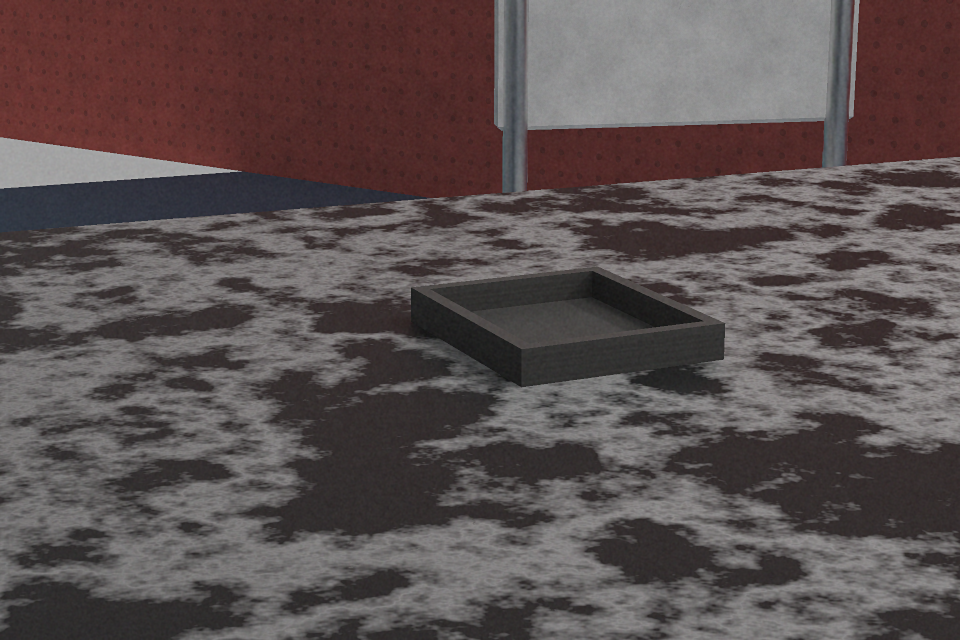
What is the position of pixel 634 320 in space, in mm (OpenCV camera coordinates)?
(63, 0, 812)

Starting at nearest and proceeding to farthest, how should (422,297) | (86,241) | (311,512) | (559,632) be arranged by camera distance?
(559,632), (311,512), (422,297), (86,241)

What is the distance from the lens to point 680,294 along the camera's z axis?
34.08 inches

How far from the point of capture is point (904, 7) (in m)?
4.187

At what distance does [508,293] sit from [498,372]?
87 mm

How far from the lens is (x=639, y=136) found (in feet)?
15.125

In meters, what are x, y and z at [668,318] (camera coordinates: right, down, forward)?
(0.074, -0.001, 0.792)

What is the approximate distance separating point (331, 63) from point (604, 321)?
4.325 m

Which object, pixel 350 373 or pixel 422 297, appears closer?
pixel 350 373

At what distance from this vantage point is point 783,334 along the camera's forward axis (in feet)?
2.637

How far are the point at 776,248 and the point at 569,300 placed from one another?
15.2cm

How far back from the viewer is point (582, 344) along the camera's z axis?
0.739 meters

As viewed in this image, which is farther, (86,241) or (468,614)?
(86,241)

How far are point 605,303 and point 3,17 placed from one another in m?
5.121

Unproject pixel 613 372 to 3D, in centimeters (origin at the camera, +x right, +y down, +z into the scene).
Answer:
(5.0, 2.0, 74.8)

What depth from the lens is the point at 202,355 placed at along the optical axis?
0.772m

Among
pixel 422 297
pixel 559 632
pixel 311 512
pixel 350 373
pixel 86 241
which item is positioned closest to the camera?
pixel 559 632

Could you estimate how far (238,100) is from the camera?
526.5 cm

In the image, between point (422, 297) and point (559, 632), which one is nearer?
point (559, 632)

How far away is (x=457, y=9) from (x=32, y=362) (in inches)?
162.47

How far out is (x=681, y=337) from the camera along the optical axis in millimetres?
758

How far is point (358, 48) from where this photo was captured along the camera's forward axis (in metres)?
5.008

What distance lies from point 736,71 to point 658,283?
1.438 meters
